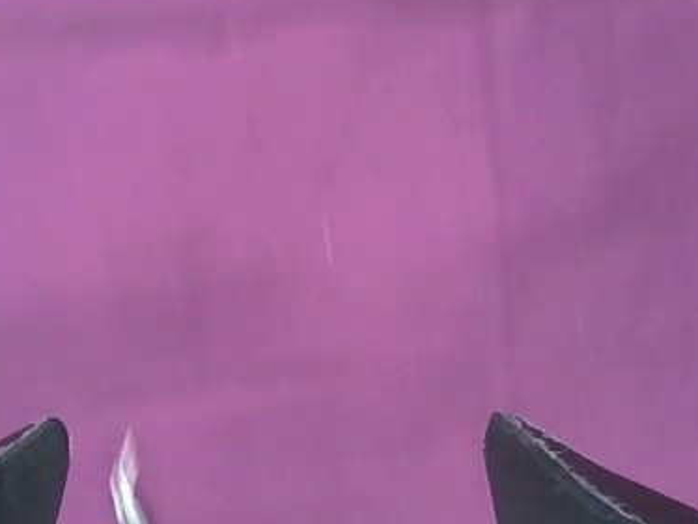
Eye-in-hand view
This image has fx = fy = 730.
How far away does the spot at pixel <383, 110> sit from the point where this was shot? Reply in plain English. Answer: Close to 25.9 centimetres.
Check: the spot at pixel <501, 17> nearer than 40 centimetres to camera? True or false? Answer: true
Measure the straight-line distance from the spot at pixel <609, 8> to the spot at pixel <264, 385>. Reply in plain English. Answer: They're about 18.2 centimetres apart.
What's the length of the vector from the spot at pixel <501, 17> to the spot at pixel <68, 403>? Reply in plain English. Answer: Around 20.4 centimetres.
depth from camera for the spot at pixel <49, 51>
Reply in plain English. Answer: It's roughly 24.2 centimetres from the lens.
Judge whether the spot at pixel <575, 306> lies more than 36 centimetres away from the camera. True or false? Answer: false
